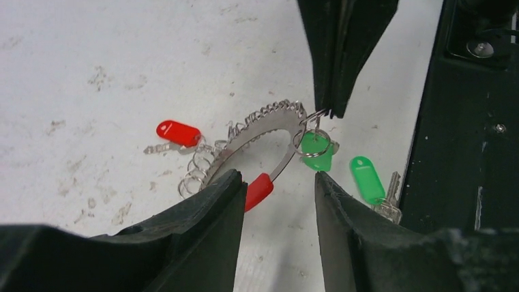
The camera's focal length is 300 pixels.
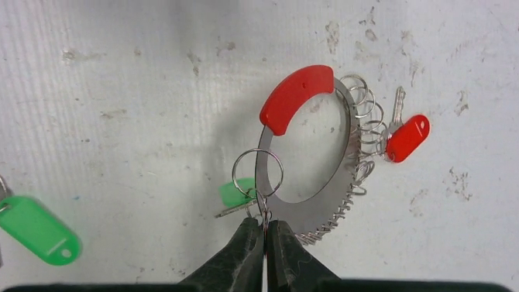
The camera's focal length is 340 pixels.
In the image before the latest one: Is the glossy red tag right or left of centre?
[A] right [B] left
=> B
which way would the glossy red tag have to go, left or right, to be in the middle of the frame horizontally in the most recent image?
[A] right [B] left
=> B
